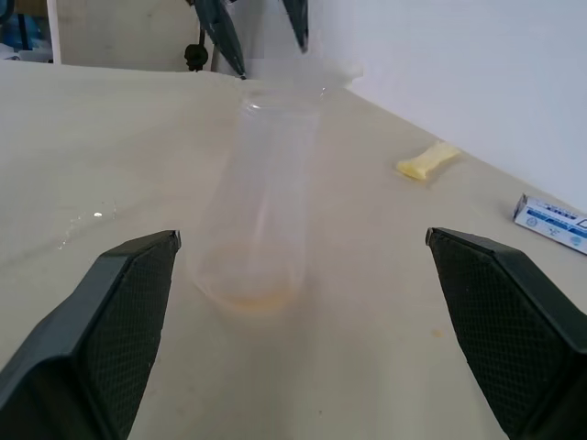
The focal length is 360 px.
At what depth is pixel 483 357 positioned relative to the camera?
7.4cm

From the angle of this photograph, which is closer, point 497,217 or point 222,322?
point 222,322

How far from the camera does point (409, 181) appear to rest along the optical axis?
50.2 centimetres

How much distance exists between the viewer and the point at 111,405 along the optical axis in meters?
0.061

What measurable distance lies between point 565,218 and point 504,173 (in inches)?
8.56

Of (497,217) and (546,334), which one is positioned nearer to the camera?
(546,334)

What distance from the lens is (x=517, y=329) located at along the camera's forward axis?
6.5cm

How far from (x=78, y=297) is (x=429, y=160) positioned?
0.568 metres

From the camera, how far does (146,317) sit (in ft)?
0.247

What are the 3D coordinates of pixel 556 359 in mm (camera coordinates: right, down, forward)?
(43, 23, 57)

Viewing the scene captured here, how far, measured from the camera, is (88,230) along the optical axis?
0.866 feet

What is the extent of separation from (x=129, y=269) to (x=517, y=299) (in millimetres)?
73

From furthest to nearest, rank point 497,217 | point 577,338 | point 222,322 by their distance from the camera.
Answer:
point 497,217, point 222,322, point 577,338

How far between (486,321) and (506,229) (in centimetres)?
44.7

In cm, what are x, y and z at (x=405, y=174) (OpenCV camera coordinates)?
(16.8, -6.4, 51.9)

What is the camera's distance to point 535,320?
6.2 cm

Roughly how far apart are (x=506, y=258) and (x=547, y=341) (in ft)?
0.060

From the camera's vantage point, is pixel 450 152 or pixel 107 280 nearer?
pixel 107 280

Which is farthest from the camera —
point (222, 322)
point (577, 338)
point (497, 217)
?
point (497, 217)

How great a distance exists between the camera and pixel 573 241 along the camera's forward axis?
453mm

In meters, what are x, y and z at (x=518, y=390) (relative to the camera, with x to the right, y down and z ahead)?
(0.041, 0.031, 0.064)

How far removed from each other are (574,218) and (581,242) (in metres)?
0.031

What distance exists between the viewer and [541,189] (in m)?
0.625
